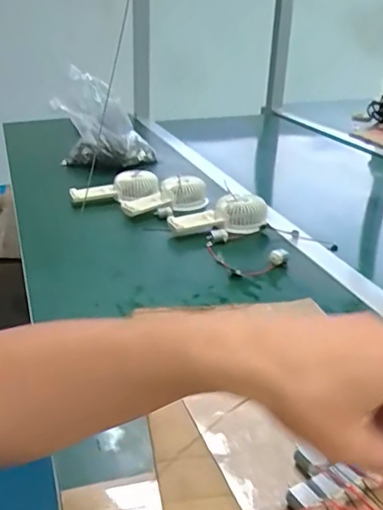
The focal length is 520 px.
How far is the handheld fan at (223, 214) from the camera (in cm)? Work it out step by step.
Opposite edges: (167, 218), (267, 215)
Actual size ~ 16.0 cm
Size in pixels = sqrt((267 - 167)**2 + (218 - 215)**2) = 100 px
Depth = focal length * actual size / size in pixels = 520 * 16.0 / 100 = 83.2 cm
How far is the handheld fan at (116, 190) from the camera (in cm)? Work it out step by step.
Opposite edges: (69, 196), (158, 180)
Actual size ~ 16.6 cm
Size in pixels = sqrt((158 - 69)**2 + (196 - 180)**2) = 90 px
Depth = focal length * actual size / size in pixels = 520 * 16.6 / 90 = 95.9 cm
